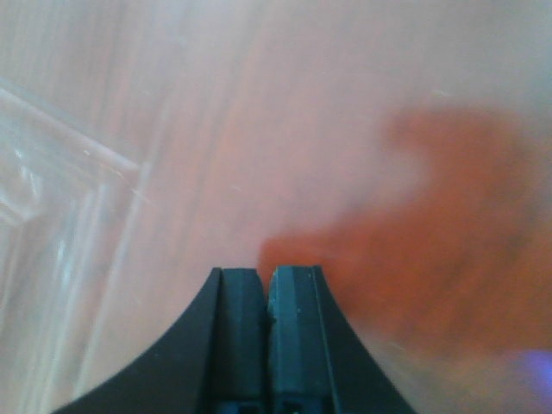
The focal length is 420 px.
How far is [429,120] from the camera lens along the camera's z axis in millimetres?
109

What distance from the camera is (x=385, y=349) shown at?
121 mm

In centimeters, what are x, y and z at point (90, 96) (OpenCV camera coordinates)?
(-5.9, -3.1, 14.6)

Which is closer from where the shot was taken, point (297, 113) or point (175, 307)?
point (297, 113)

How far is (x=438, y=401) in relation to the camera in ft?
0.382

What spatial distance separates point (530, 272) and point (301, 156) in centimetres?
6.4

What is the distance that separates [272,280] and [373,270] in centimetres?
3.1

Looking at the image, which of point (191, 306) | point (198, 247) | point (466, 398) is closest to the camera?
point (191, 306)

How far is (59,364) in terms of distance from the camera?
16.9 cm

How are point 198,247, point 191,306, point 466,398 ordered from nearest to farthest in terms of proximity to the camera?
point 191,306
point 466,398
point 198,247

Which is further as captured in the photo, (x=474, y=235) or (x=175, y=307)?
(x=175, y=307)

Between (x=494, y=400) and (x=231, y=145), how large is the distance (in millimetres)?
99

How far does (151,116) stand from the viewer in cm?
13.9

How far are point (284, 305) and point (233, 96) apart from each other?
64 millimetres

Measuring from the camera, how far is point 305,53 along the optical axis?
117 mm

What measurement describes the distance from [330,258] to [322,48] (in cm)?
5.8

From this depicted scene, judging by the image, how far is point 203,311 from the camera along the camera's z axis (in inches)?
3.54

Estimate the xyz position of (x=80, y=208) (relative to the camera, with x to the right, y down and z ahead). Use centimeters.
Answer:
(-6.6, 0.7, 15.5)

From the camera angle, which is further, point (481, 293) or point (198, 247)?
point (198, 247)

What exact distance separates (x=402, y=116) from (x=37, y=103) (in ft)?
0.410

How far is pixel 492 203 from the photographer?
10.5 centimetres

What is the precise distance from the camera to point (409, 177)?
11.2 cm

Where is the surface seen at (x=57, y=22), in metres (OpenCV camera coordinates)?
(-0.071, -0.056, 0.147)
